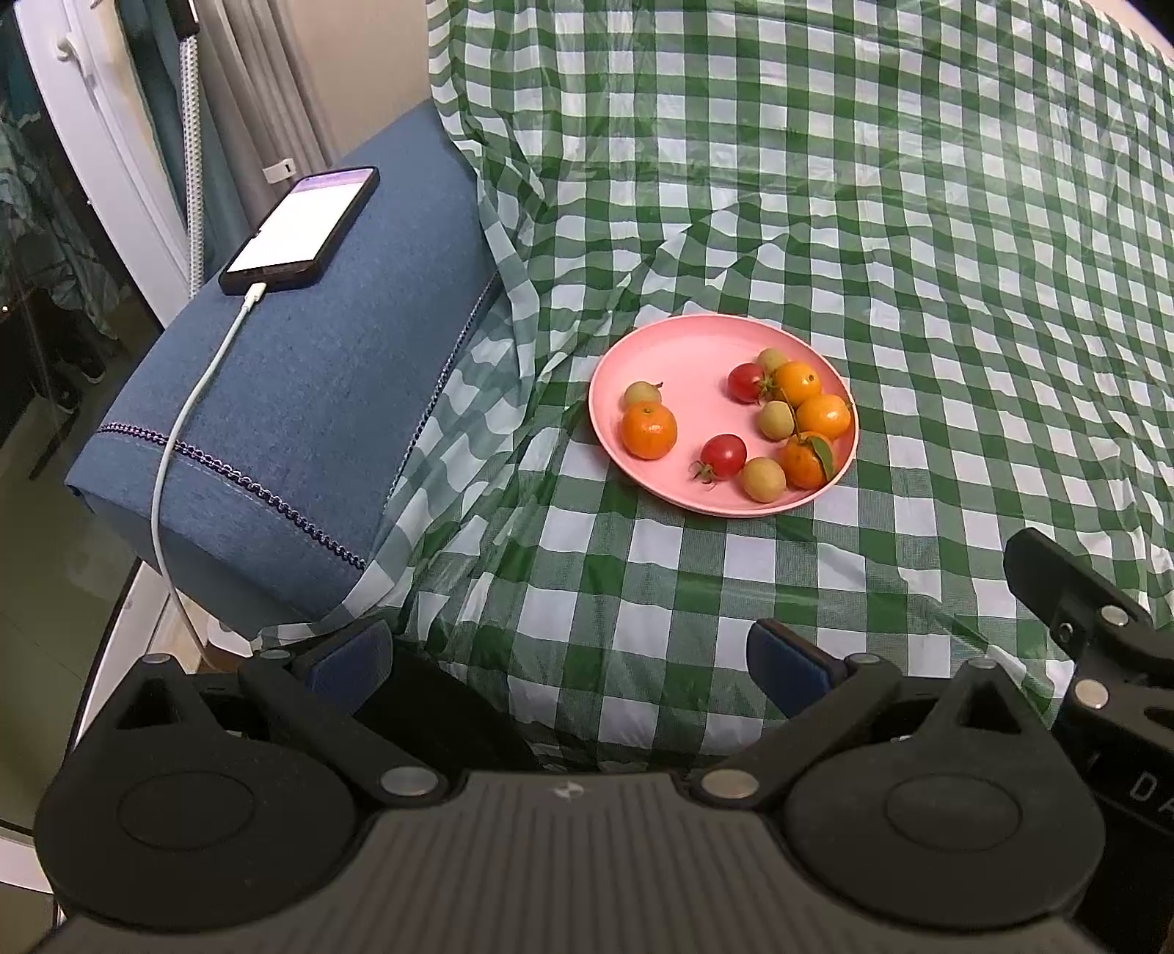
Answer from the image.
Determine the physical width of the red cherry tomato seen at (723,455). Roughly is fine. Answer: Maybe 0.03 metres.
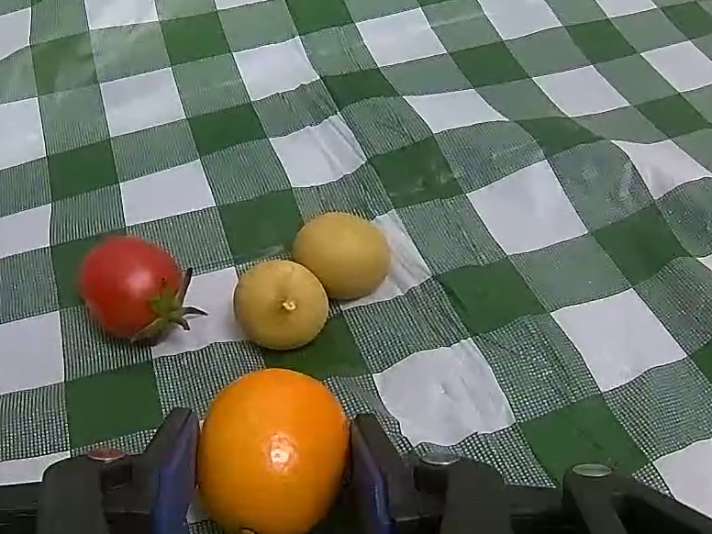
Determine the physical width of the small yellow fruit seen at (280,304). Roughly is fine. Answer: Maybe 0.03 metres.
